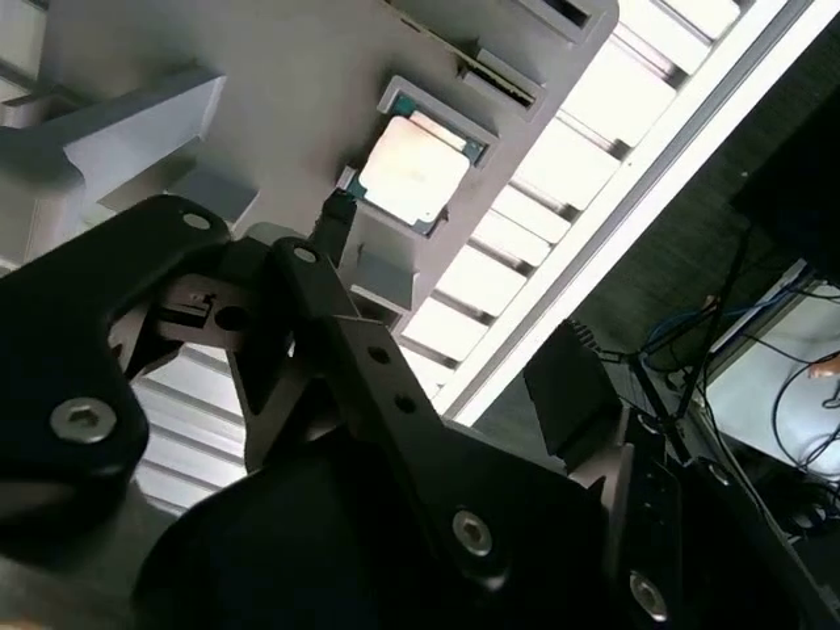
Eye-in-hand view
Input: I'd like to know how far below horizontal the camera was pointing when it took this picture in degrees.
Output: 56 degrees
